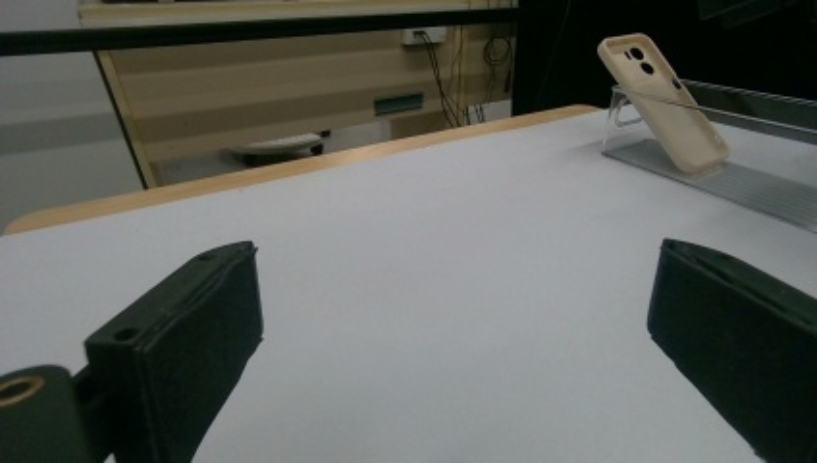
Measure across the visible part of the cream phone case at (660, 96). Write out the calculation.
Real size ≈ 17.1 cm
Edges: (618, 37), (709, 166)
Size in pixels = √((709 - 618)² + (166 - 37)²) = 158 px
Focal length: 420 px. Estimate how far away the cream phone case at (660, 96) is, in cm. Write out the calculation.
Depth = focal length · real size / size in pixels = 420 · 17.1 / 158 = 45.5 cm
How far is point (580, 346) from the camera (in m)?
0.223
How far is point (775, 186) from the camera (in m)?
0.386
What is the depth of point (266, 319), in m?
0.246
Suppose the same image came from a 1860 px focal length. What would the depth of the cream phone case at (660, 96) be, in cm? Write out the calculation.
Depth = focal length · real size / size in pixels = 1860 · 17.1 / 158 = 201.3 cm
